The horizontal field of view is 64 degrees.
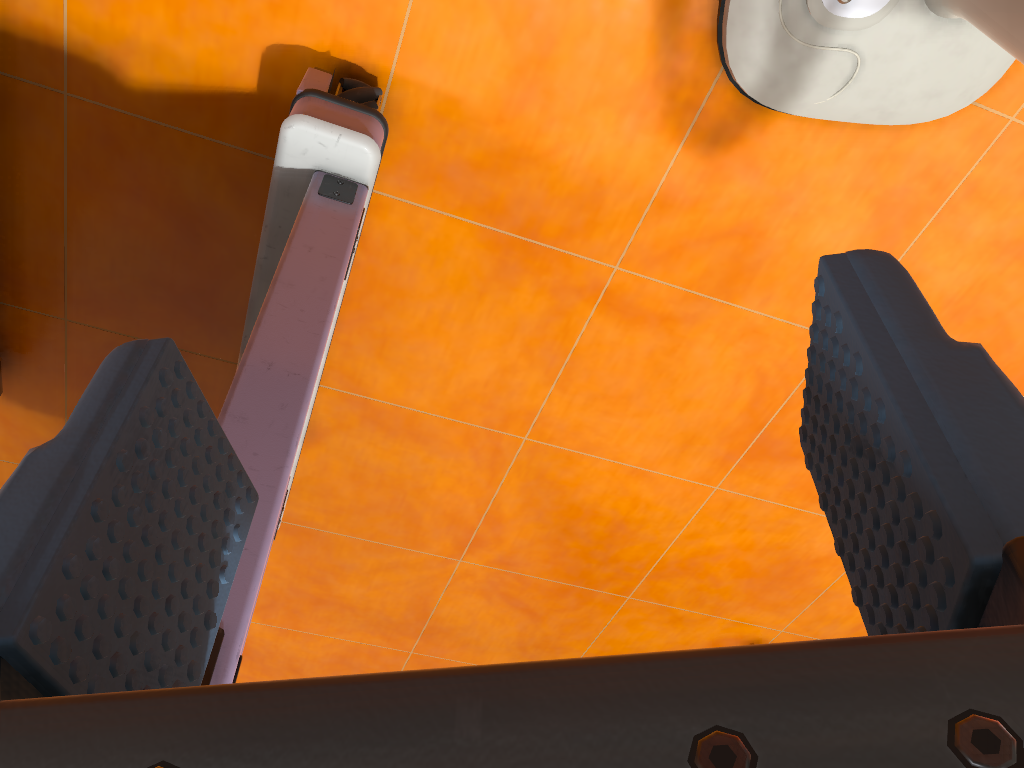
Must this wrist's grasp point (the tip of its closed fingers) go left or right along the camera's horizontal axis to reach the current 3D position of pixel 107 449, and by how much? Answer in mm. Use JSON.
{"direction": "left", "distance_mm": 51}

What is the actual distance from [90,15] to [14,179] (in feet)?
0.906

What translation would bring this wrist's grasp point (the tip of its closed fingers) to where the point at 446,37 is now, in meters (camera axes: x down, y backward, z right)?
(-0.417, -0.850, -0.077)

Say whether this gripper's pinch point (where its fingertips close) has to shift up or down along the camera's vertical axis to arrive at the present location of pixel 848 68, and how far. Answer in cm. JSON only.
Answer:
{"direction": "up", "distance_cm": 36.8}

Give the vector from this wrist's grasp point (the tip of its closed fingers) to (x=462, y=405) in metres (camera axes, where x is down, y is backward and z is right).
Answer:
(0.035, -1.253, -0.082)

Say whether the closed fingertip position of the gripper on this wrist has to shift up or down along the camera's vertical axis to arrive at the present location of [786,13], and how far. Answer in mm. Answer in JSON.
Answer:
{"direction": "up", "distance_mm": 415}

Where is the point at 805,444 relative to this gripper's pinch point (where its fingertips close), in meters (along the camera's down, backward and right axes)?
(0.009, -0.003, 0.050)

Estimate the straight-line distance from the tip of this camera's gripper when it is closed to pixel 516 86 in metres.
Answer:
0.964

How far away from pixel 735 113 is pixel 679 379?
0.452 metres

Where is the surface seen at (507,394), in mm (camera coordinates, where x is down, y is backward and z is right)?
(18, -1367, -8)

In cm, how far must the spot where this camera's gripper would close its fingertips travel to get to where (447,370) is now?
120.6

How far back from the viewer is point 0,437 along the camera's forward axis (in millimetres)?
1442

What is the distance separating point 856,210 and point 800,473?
543 mm

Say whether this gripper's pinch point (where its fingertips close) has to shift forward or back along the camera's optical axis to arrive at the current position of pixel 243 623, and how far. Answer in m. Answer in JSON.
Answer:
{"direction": "forward", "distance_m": 0.357}

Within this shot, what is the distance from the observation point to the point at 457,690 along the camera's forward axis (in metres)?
0.065

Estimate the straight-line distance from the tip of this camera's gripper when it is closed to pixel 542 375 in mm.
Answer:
1209

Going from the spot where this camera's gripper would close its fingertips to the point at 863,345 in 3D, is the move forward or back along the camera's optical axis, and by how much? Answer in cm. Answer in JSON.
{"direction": "back", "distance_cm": 3.2}

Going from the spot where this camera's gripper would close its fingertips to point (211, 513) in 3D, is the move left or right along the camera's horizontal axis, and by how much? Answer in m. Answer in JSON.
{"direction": "left", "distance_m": 0.046}

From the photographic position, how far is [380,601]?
1.774 metres

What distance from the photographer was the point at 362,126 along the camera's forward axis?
2.902 feet
